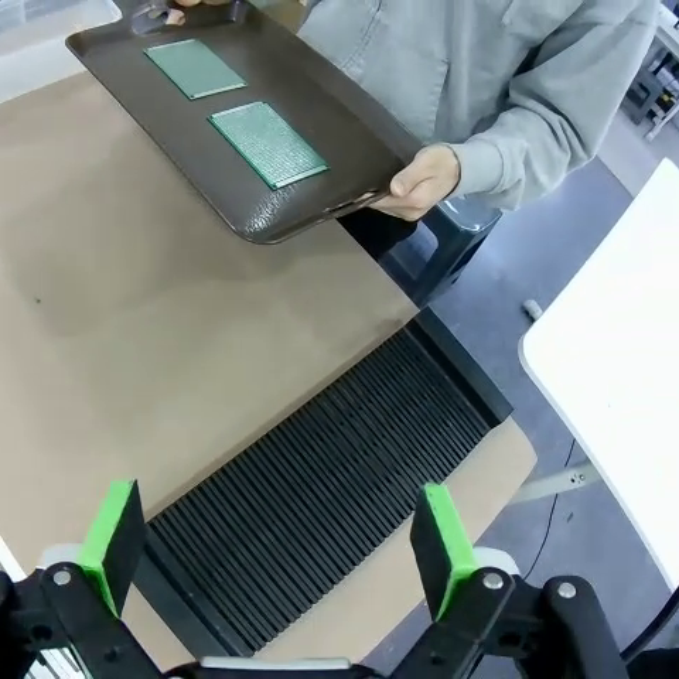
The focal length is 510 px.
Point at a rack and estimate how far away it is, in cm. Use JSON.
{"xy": [340, 481], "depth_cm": 55.3}
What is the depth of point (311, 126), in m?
0.543
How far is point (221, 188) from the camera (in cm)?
46.9
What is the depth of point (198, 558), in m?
0.491
